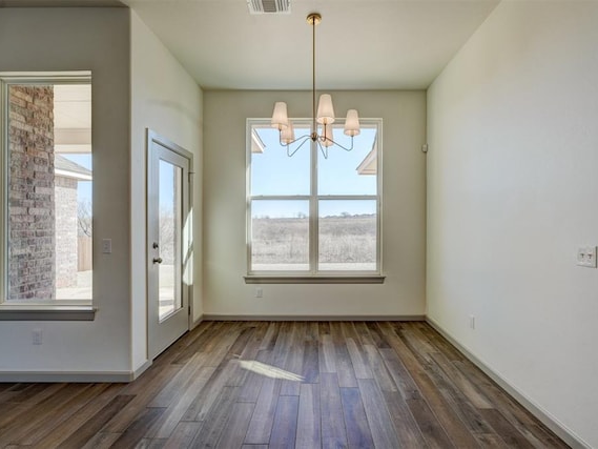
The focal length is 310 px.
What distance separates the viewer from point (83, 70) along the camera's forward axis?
2599 millimetres

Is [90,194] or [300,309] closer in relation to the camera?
[90,194]

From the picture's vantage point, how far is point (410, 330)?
3694 mm

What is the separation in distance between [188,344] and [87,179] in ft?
6.21

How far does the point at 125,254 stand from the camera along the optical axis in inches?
101

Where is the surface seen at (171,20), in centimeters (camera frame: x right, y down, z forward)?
(-109, -176, 274)

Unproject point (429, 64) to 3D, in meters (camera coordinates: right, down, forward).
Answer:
(1.45, -1.77, 3.38)

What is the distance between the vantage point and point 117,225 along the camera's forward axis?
2.58 metres

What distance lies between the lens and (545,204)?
192 centimetres

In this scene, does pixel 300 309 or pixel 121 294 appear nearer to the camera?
pixel 121 294

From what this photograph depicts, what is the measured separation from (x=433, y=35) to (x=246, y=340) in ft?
11.8

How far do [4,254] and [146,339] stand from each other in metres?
1.33

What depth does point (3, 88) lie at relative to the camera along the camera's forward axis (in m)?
2.72

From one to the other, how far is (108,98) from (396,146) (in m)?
3.19

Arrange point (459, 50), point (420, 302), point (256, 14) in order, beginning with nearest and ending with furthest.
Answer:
point (256, 14) < point (459, 50) < point (420, 302)

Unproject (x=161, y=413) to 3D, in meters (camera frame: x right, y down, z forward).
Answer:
(-0.93, 1.29, 2.16)

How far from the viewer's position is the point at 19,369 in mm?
2611

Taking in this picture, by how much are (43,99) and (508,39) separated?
384cm

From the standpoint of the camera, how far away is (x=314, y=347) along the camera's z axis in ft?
10.6

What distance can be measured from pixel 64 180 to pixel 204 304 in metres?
2.18

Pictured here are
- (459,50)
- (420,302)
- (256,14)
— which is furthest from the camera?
(420,302)

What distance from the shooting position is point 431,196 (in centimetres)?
387
